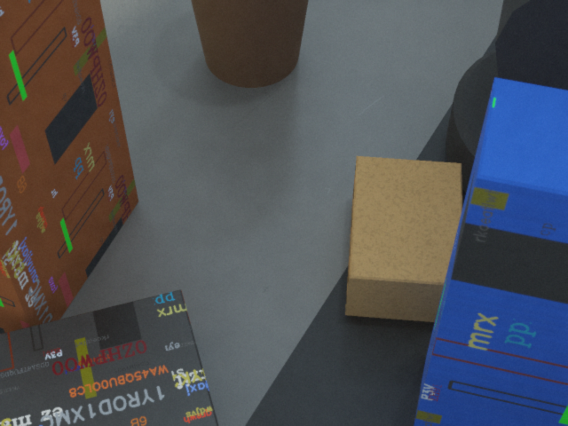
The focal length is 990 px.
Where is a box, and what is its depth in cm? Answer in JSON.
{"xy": [401, 236], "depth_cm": 42.7}
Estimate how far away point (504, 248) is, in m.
0.290
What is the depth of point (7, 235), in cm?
37.0
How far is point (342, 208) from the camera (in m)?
0.477
